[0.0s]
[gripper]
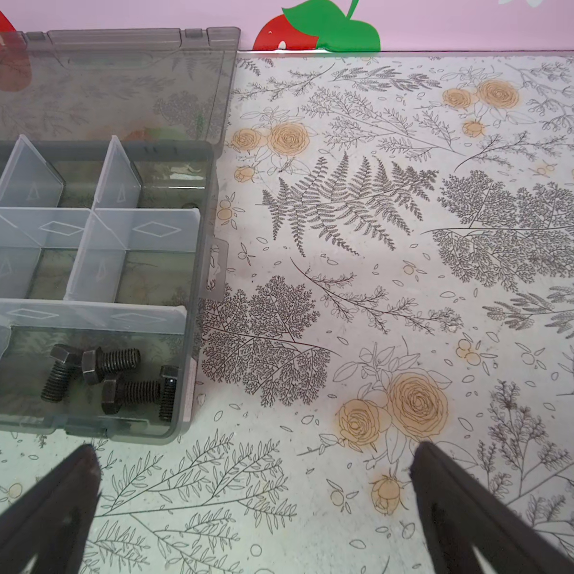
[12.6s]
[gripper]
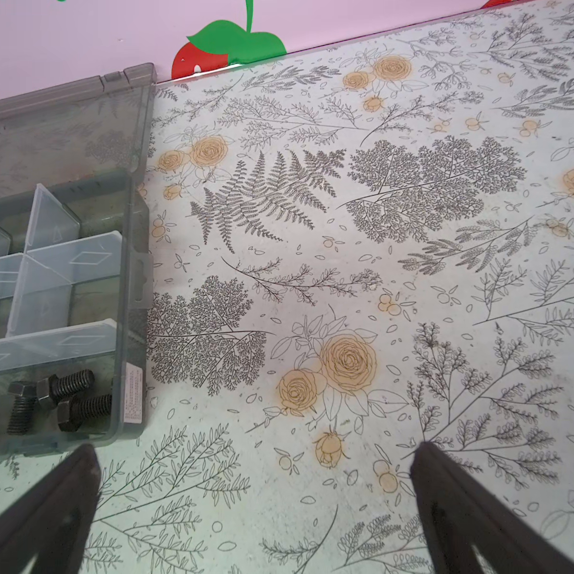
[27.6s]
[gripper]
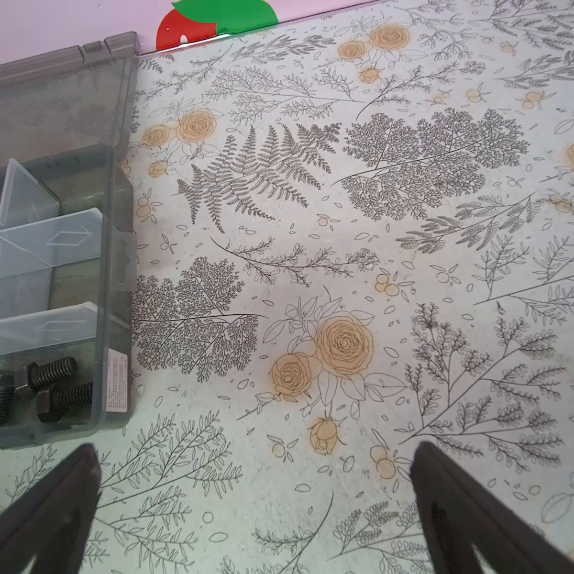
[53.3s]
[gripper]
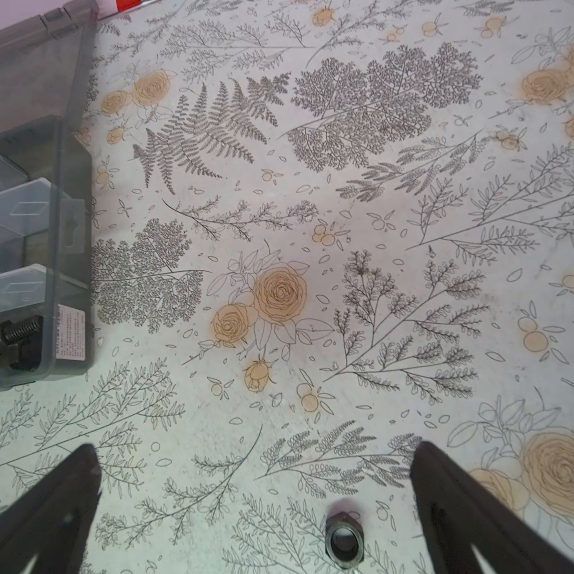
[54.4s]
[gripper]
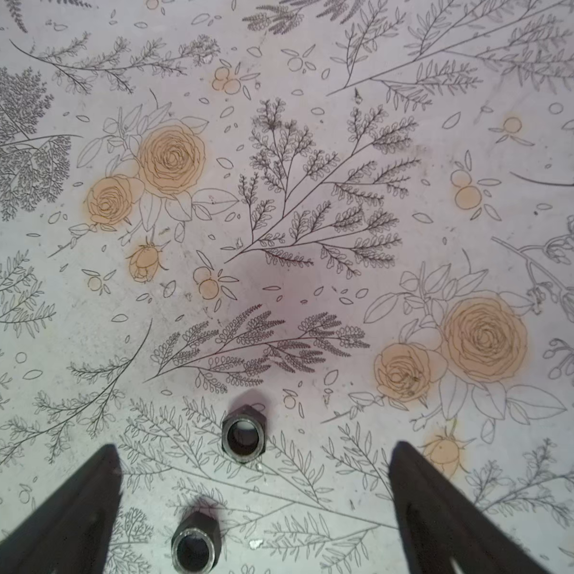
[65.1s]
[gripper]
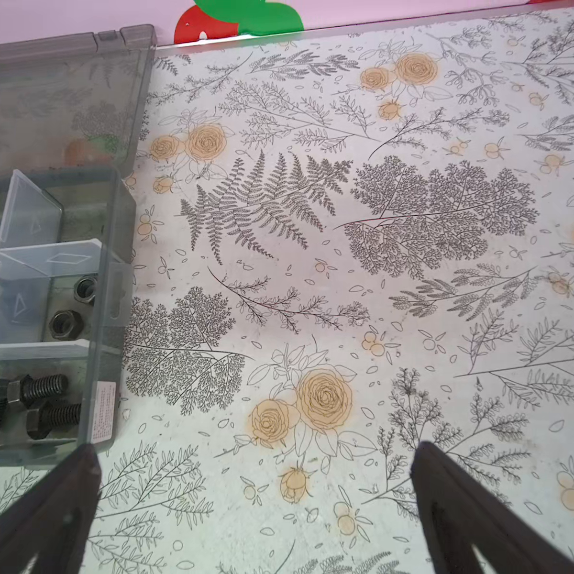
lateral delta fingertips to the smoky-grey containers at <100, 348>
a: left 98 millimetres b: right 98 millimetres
a
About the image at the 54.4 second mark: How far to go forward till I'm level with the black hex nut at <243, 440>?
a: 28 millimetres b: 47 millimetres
b
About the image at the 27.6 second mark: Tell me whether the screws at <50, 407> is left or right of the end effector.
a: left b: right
a
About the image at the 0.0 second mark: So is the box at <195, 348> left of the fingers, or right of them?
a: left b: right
a
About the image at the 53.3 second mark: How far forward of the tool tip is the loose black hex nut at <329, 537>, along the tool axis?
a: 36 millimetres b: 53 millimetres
a
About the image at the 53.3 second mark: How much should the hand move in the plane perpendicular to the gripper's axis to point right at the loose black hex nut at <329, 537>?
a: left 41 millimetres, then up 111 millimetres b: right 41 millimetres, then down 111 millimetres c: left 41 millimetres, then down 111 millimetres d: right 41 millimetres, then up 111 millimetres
b
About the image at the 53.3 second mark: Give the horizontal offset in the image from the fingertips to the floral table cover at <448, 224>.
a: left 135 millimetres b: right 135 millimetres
b
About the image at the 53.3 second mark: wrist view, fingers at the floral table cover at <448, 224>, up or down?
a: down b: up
b
